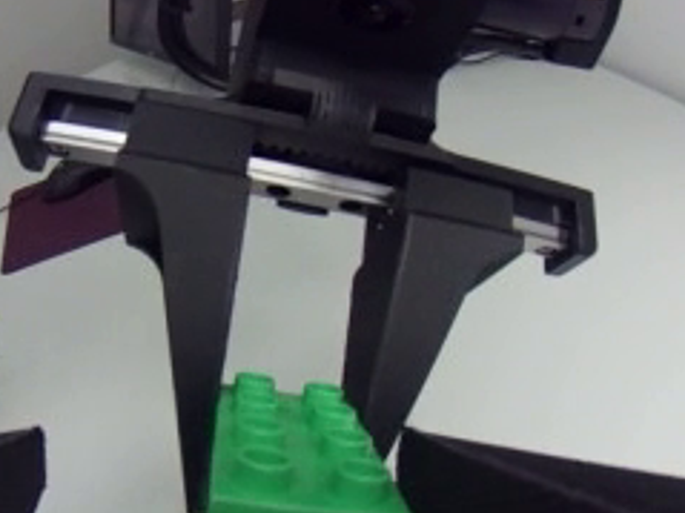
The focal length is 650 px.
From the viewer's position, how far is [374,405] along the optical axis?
142mm

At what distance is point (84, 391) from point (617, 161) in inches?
22.83

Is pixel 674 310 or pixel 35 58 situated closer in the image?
pixel 674 310

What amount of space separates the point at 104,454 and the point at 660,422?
38.4cm

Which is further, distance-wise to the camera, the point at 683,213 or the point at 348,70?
the point at 683,213

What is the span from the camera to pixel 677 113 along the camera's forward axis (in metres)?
0.749

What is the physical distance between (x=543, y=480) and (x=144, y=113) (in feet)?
0.382

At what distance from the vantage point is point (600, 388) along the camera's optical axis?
16.44 inches

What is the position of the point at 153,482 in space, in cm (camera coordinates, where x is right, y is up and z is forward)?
(-12.2, -15.1, 40.3)

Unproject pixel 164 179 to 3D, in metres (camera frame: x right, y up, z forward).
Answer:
(-0.038, 0.017, 0.137)

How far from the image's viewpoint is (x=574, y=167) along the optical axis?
66.9 centimetres

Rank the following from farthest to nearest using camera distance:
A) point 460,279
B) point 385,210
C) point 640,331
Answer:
point 640,331 > point 385,210 > point 460,279

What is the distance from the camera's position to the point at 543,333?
1.550 feet

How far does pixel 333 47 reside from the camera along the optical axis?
0.484 ft

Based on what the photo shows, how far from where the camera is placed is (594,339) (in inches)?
18.03

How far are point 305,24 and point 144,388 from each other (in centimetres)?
40.3

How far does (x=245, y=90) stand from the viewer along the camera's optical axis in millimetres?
149

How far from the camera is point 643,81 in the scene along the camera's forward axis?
84.5cm

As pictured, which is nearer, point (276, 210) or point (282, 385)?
point (282, 385)

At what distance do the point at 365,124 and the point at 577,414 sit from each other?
12.68 inches

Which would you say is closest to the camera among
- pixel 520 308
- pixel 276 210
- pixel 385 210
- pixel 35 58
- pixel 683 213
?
pixel 385 210

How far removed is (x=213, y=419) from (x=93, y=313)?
0.495 metres

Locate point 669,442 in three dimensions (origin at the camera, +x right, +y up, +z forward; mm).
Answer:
(213, -114, 369)
